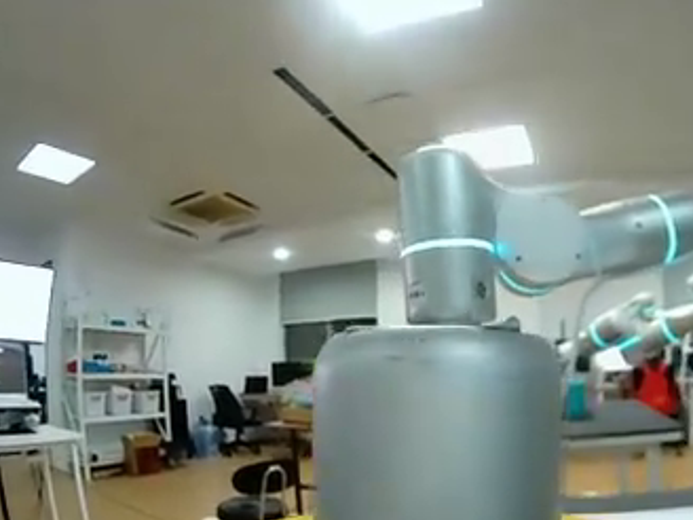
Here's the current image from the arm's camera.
> distance from camera to pixel x=176, y=170?
~354 centimeters
> distance camera pixel x=603, y=237
~49 centimeters
> From the camera's viewpoint, is pixel x=343, y=220 closer in than pixel x=273, y=66? Yes or no?
no
> So how far away from us is pixel x=571, y=229 in this picture?
~43 centimeters
> Out of pixel x=571, y=182 and pixel x=212, y=360, which one is the farther away?
pixel x=212, y=360
